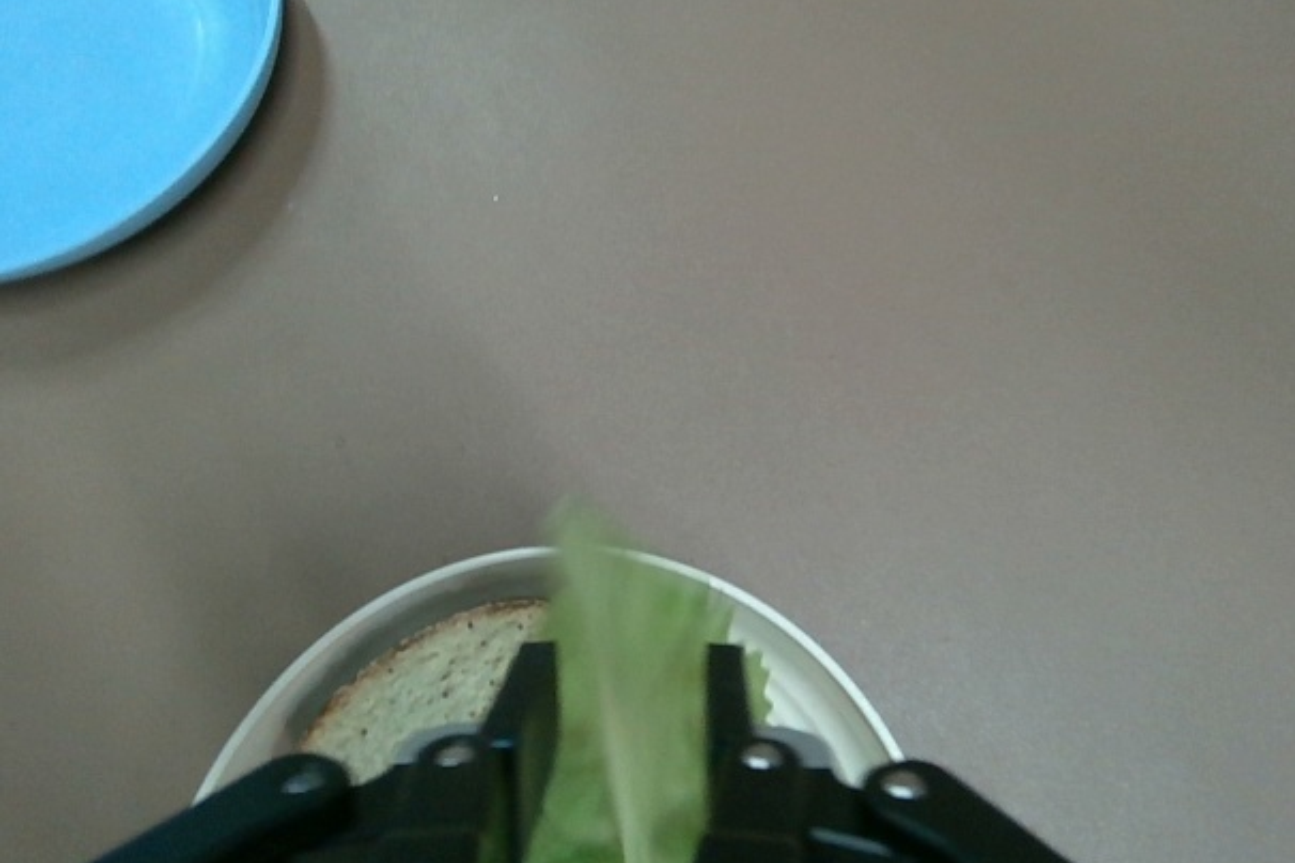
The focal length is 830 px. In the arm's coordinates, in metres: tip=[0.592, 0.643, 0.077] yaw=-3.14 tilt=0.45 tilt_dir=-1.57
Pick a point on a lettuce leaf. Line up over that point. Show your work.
Lettuce leaf: pixel (633, 626)
Going straight down, the gripper lands at: (639, 693)
Error right in the picture: about -0.003 m
Error up in the picture: about 0.015 m
Picture right, in the arm's axes = (cos(yaw), sin(yaw)) = (cos(-3.14), sin(-3.14)) = (-1.000, -0.002)
Picture up, in the arm's axes = (-sin(yaw), cos(yaw)) = (0.002, -1.000)
Move = error right * picture right + error up * picture up = -0.003 * (-1.000, -0.002) + 0.015 * (0.002, -1.000) = (0.003, -0.015) m
Goal = tip + move = (0.592, 0.643) + (0.003, -0.015) = (0.595, 0.628) m
Distance to move = sqrt(0.003^2 + (-0.015)^2) = 0.015 m
Lined up already (within 0.02 m)? 0.015 < 0.02, so yes
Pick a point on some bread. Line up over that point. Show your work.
Bread: pixel (443, 678)
Going straight down, the gripper lands at: (639, 693)
Error right in the picture: about -0.056 m
Error up in the picture: about 0.003 m
Picture right, in the arm's axes = (cos(yaw), sin(yaw)) = (cos(-3.14), sin(-3.14)) = (-1.000, -0.002)
Picture up, in the arm's axes = (-sin(yaw), cos(yaw)) = (0.002, -1.000)
Move = error right * picture right + error up * picture up = -0.056 * (-1.000, -0.002) + 0.003 * (0.002, -1.000) = (0.056, -0.003) m
Goal = tip + move = (0.592, 0.643) + (0.056, -0.003) = (0.648, 0.640) m
Distance to move = sqrt(0.056^2 + (-0.003)^2) = 0.056 m
Lined up already (within 0.02 m)? 0.056 >= 0.02, so no
